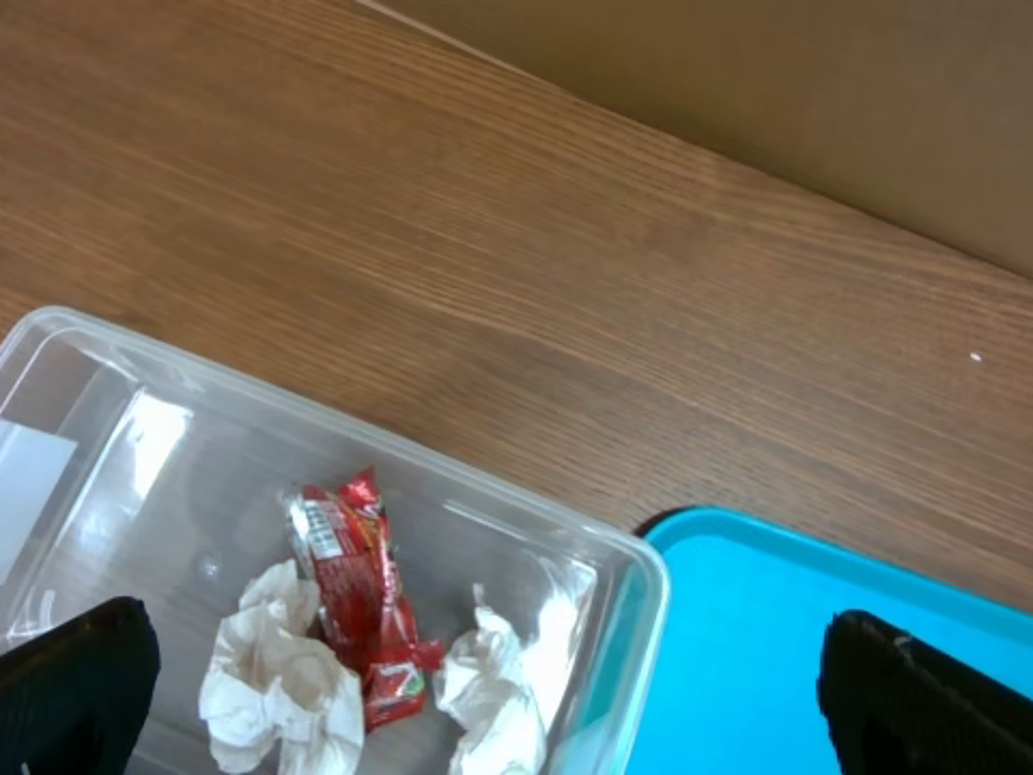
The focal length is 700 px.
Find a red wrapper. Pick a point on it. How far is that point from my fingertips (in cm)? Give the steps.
Where the fingertips would meet: pixel (484, 637), depth ≈ 9.5 cm
Red wrapper: pixel (343, 539), depth ≈ 36.0 cm
Forward = object depth − fingertip depth = 36.0 − 9.5 = 26.5 cm
Right of the fingertips ≈ -7.5 cm
Down from the fingertips ≈ 4.3 cm
Straight-line distance = √(forward² + right² + down²) = √(26.5² + (-7.5)² + 4.3²) = 27.9 cm
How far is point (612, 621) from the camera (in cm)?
37.1
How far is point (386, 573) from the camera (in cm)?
34.0
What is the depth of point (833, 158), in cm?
42.5
